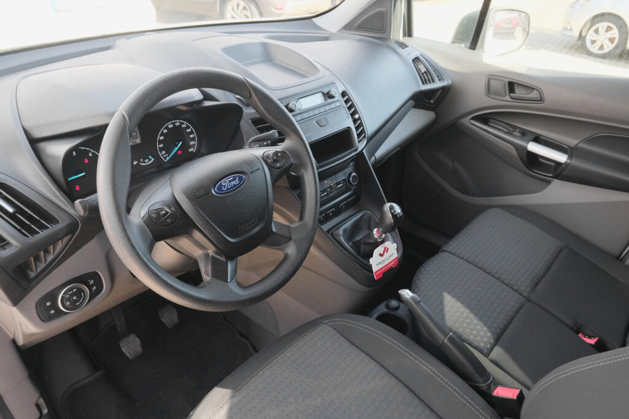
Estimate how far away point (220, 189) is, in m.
0.657
